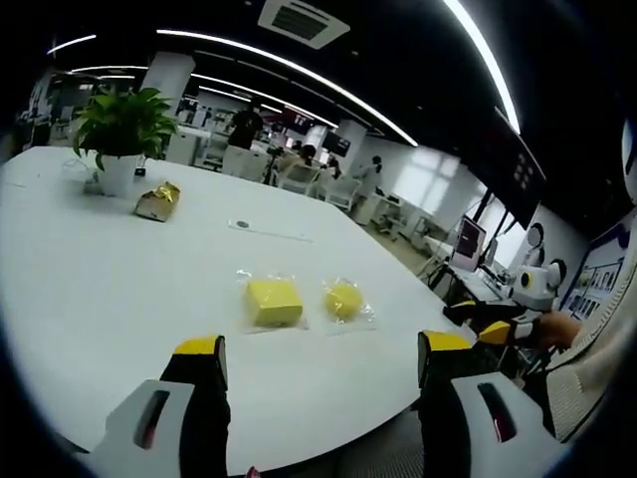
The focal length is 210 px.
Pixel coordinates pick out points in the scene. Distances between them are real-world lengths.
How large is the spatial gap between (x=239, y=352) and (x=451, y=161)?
18.587 ft

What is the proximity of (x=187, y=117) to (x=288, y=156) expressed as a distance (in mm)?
3597

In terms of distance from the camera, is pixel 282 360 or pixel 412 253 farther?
pixel 412 253

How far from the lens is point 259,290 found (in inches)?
13.38

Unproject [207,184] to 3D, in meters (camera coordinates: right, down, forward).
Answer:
(-0.495, -0.236, 0.790)

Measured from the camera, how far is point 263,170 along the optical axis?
3.148m

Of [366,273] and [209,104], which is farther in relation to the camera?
[209,104]

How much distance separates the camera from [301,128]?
130.77 inches

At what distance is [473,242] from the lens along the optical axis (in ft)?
2.873

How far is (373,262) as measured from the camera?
795 mm

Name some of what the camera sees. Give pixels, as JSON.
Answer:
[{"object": "white table", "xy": [91, 289]}]

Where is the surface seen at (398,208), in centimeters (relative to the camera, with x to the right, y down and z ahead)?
(182.1, -74.2, 479.9)

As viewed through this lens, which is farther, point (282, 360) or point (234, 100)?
point (234, 100)

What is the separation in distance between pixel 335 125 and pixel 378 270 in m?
6.655

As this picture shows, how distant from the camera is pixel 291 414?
0.198 metres

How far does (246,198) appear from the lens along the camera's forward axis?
83.0 centimetres

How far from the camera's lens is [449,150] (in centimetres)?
434.0

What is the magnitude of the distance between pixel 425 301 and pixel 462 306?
1.377 ft
